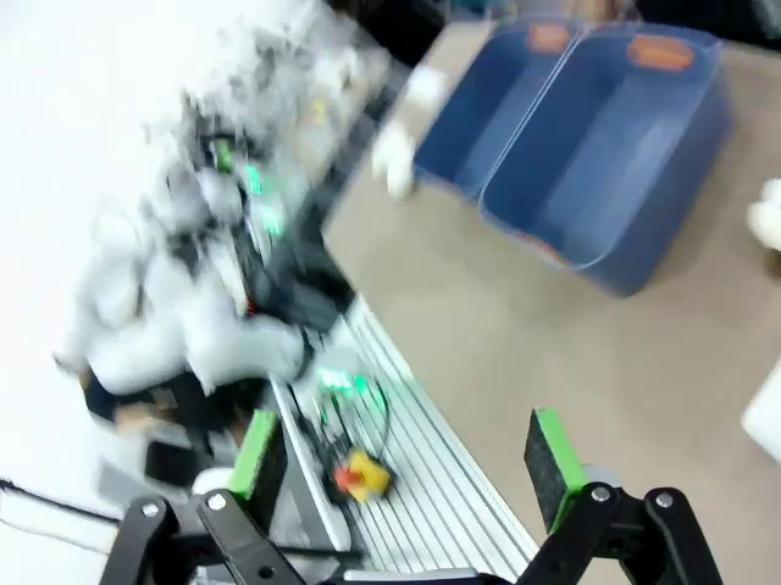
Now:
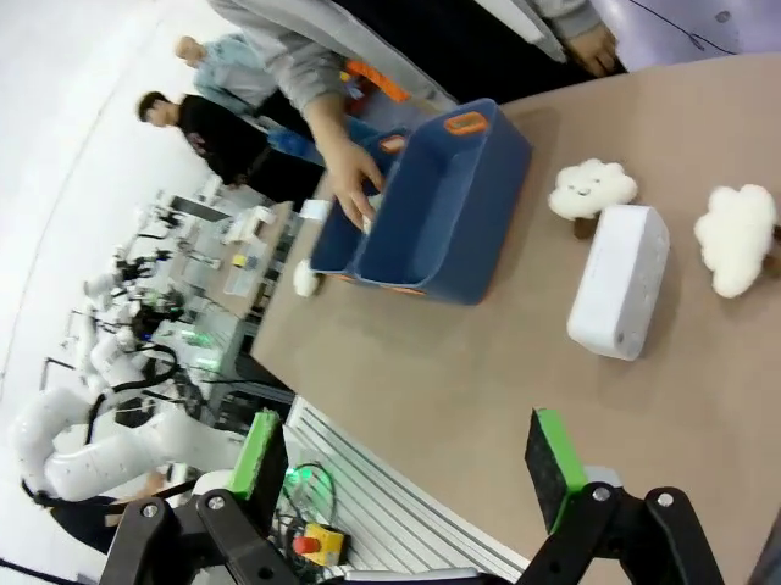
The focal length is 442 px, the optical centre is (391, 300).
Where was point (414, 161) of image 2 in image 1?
[578, 75]
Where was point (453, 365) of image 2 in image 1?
[578, 361]
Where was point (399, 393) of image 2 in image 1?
[500, 365]
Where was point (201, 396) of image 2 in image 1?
[260, 258]
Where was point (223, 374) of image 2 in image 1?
[287, 241]
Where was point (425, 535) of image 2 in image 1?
[479, 507]
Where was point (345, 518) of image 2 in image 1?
[395, 453]
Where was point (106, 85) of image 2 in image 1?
out of view
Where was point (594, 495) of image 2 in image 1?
on the gripper
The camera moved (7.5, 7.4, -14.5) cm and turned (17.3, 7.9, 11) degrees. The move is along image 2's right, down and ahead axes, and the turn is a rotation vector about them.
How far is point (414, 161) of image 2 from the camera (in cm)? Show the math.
In image 1: (578, 75)
Lens distortion: too large to triangulate
Estimated depth ≈ 68.6 cm
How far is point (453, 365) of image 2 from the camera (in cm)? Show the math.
In image 1: (578, 361)
Lens distortion: too large to triangulate
Estimated depth ≈ 55.9 cm
